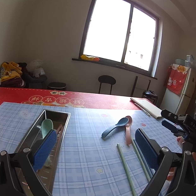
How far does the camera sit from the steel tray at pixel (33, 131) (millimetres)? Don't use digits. Two hundred millimetres
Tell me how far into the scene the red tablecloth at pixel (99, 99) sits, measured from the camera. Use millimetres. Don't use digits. Five hundred sixty-five millimetres
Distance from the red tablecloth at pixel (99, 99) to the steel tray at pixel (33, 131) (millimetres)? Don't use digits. Four hundred twelve millimetres
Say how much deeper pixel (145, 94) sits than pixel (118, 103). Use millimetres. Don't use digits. Seven hundred eighty-one millimetres
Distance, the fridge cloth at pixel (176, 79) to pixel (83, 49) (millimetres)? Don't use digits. One thousand seven hundred eight millimetres
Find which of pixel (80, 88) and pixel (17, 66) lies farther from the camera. Pixel (80, 88)
